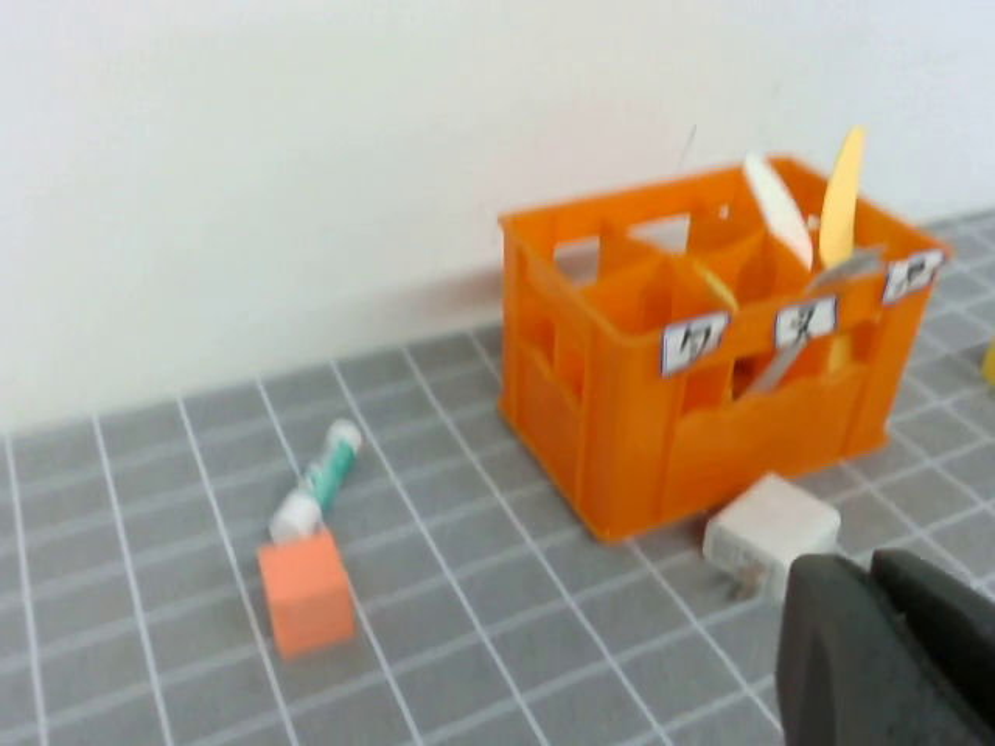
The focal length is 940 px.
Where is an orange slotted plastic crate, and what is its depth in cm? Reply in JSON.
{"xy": [630, 366], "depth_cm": 40.5}
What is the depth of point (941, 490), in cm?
51.6
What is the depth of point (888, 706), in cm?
7.8
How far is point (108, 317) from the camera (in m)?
0.535
